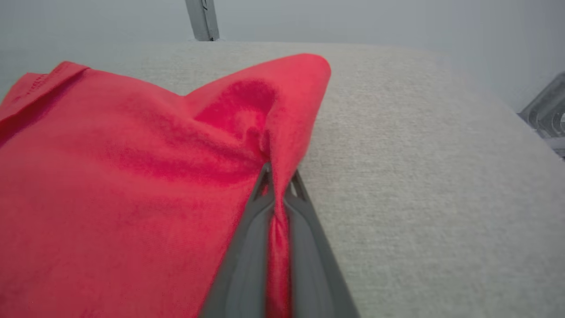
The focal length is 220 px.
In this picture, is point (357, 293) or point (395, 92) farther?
point (395, 92)

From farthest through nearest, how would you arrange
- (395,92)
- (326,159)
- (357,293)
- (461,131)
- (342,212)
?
(395,92) → (461,131) → (326,159) → (342,212) → (357,293)

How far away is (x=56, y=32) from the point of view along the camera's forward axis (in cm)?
50.9

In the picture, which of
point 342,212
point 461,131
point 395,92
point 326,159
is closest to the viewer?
point 342,212

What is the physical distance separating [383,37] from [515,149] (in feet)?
1.51

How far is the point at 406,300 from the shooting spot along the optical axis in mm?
101

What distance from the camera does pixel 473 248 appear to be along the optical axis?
0.384 ft

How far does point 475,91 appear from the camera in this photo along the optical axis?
0.22 m

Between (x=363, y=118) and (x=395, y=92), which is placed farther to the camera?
(x=395, y=92)

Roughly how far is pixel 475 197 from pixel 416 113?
8.4 cm

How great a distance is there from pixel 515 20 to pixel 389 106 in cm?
61.1

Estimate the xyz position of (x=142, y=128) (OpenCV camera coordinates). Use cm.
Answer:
(-8.7, -1.7, 13.3)

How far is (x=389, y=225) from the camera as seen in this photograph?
0.405 feet

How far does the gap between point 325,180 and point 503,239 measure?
0.365 feet

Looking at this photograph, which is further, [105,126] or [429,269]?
[105,126]

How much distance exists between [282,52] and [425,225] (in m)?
0.22

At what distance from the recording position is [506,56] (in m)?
0.54

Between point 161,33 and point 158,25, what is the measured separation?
0.02 metres

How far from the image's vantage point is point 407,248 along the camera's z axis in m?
0.12

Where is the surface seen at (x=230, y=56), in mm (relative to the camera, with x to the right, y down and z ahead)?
(-58, -113, 243)

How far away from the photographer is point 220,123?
0.434ft

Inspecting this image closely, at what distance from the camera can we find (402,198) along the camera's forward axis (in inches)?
5.28

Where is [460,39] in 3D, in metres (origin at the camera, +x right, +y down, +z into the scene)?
(0.450, -0.293, 0.519)
